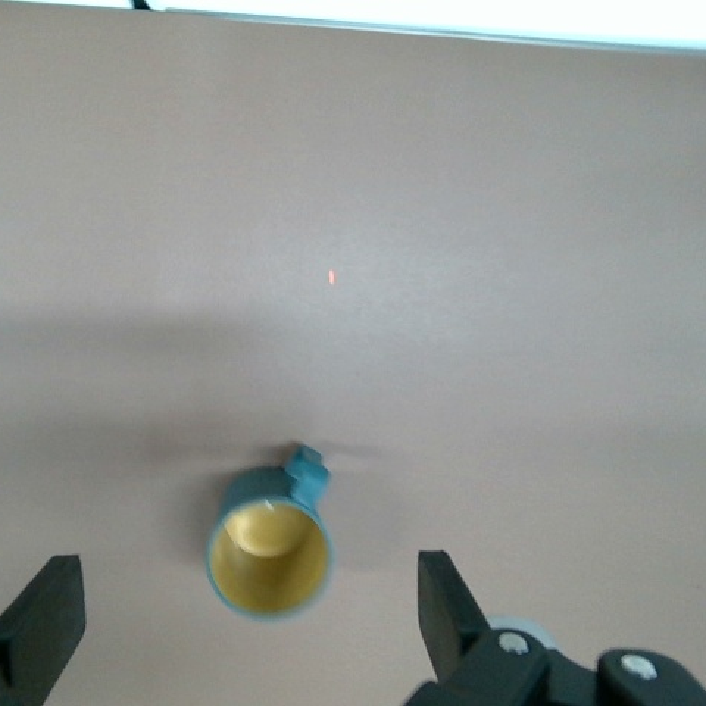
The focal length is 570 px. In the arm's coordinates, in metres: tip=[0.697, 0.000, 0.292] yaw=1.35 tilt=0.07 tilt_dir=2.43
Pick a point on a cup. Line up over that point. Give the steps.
Cup: at (271, 552)
Going straight down, the gripper lands at: (260, 409)
Error right in the image ≈ 0.006 m
Error up in the image ≈ -0.115 m
Image right, in the arm's axes = (cos(yaw), sin(yaw)) = (cos(1.35), sin(1.35)) = (0.219, 0.976)
Image up, in the arm's axes = (-sin(yaw), cos(yaw)) = (-0.976, 0.219)
Move = error right * image right + error up * image up = 0.006 * (0.219, 0.976) + (-0.115) * (-0.976, 0.219) = (0.114, -0.019) m
Goal = tip + move = (0.697, 0.000) + (0.114, -0.019) = (0.811, -0.019) m
Length of the move = sqrt(0.114^2 + (-0.019)^2) = 0.116 m
Lined up to begin with (within 0.02 m)? 0.116 >= 0.02, so no
